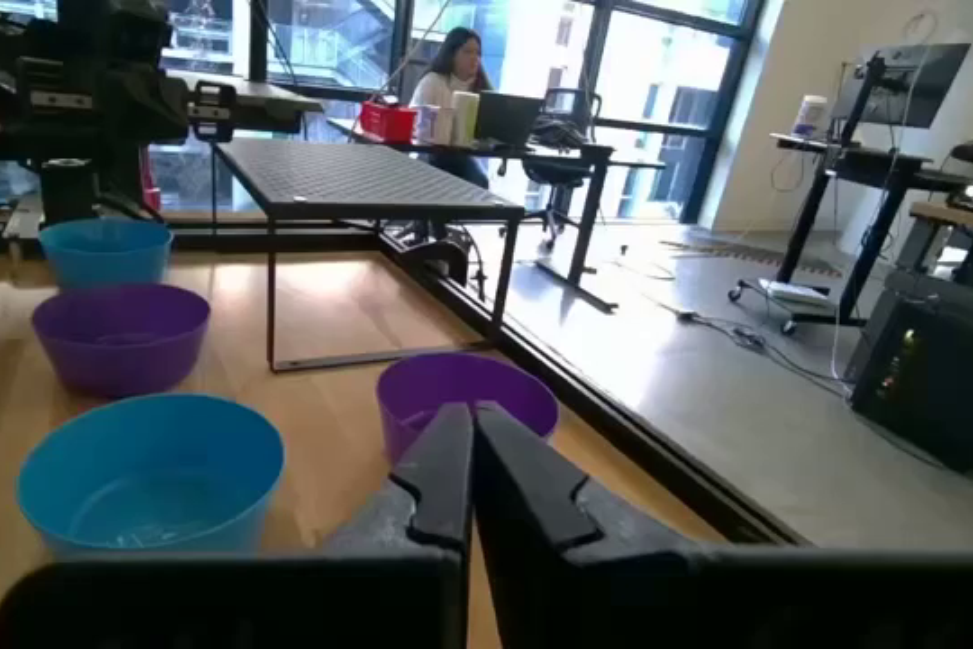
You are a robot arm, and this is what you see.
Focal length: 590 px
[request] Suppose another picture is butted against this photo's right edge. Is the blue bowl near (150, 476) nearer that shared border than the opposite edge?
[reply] no
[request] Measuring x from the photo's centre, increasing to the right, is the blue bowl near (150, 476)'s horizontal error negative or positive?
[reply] negative
